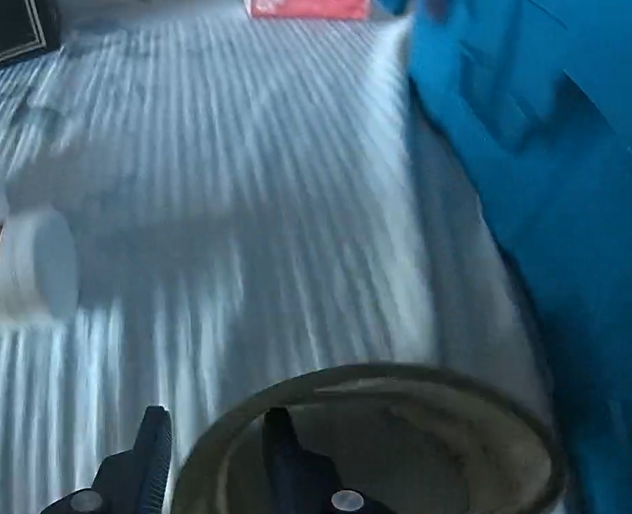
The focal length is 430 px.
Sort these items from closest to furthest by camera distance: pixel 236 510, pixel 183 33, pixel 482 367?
pixel 236 510
pixel 482 367
pixel 183 33

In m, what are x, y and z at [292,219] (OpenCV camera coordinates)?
(-0.010, -0.017, 0.186)

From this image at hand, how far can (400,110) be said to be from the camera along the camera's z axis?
248 millimetres

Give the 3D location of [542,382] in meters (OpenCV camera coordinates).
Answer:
(0.095, 0.046, 0.152)

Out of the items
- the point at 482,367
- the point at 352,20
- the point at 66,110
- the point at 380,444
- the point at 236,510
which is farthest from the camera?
the point at 352,20

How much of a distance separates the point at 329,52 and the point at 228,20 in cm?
10.3

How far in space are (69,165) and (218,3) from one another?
0.874ft

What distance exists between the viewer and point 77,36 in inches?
11.93

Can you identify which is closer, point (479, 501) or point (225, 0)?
point (479, 501)

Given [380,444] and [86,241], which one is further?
[86,241]

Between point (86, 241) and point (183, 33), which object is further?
point (183, 33)

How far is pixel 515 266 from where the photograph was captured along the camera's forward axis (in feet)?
0.592

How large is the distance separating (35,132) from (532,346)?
28.7cm

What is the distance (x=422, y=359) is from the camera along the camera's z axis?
149mm

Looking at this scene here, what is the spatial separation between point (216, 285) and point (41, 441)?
0.285ft

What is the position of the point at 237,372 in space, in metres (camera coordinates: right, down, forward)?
(-0.026, 0.039, 0.138)

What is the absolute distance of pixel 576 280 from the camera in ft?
0.425

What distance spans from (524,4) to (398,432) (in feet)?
0.427

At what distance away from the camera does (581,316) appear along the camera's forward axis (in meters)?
0.129

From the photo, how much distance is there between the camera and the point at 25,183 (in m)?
0.182

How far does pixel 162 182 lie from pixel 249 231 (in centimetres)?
5.2

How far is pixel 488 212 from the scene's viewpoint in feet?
0.645

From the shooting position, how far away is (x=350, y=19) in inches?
14.04
